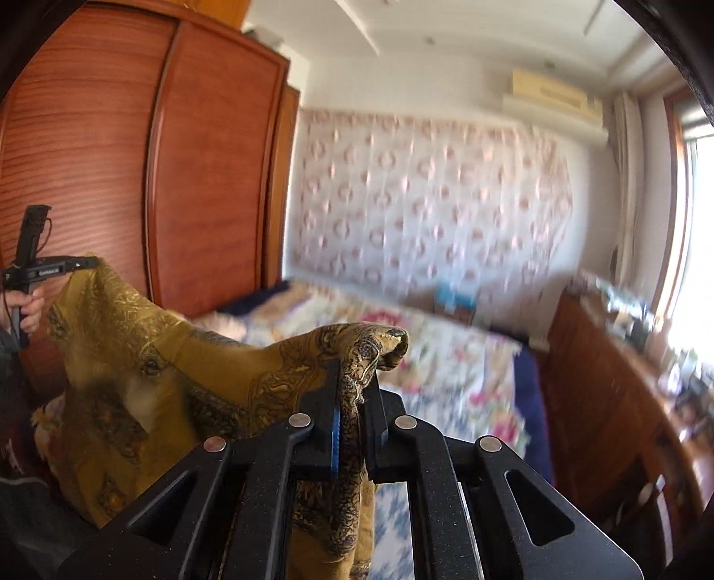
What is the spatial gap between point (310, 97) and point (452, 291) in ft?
6.90

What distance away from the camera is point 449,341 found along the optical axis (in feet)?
4.17

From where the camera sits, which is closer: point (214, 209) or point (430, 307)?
point (214, 209)

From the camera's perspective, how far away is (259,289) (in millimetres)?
1561

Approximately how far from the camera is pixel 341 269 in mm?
2359

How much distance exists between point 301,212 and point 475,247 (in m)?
1.49

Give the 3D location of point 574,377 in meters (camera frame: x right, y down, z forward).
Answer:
(1.356, 0.491, 1.187)

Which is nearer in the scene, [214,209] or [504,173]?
[214,209]

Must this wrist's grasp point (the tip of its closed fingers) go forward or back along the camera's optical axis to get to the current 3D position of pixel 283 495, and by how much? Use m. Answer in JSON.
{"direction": "back", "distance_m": 0.079}

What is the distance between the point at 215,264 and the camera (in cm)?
118.5

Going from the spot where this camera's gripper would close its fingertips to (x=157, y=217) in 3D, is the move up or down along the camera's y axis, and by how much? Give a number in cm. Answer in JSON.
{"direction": "up", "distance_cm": 33.0}

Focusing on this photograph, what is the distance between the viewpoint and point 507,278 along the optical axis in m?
1.83

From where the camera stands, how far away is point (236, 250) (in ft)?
4.27

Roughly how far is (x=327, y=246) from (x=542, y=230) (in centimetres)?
177.1

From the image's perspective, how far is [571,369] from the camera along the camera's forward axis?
4.126 ft

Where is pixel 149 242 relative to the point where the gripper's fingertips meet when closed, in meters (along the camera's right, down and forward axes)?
(-0.750, -0.236, 0.690)

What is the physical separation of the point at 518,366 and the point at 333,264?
5.583 feet

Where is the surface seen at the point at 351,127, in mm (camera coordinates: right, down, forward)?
(14, -1373, 1954)

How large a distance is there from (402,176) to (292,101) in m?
1.19

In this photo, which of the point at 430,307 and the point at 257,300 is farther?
the point at 430,307

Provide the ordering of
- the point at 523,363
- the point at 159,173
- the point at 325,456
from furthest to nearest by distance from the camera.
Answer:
1. the point at 523,363
2. the point at 159,173
3. the point at 325,456

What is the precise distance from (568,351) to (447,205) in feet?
4.47

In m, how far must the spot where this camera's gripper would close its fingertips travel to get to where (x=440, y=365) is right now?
1.06

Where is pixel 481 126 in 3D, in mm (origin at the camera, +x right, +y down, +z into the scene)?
(974, -1249, 1585)

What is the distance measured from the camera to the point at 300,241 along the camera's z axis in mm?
2442

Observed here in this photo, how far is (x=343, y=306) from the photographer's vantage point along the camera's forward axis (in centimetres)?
149.5

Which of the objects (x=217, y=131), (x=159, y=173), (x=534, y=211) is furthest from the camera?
(x=534, y=211)
